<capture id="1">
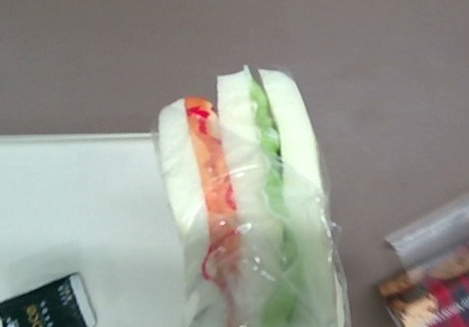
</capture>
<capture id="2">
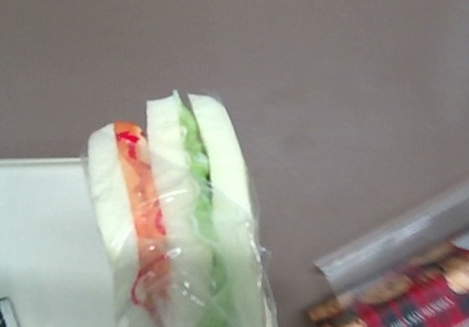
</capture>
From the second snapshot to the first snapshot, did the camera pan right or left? left
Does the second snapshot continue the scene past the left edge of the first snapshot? no
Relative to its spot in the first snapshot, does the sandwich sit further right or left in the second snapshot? left
